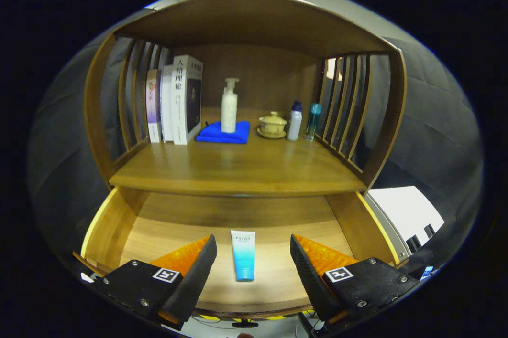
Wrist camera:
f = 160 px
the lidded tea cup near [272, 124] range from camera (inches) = 16
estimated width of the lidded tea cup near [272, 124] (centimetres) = 7
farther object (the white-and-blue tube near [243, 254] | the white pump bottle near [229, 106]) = white pump bottle
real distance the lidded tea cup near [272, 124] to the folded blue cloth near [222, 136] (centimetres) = 14
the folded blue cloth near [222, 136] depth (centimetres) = 40
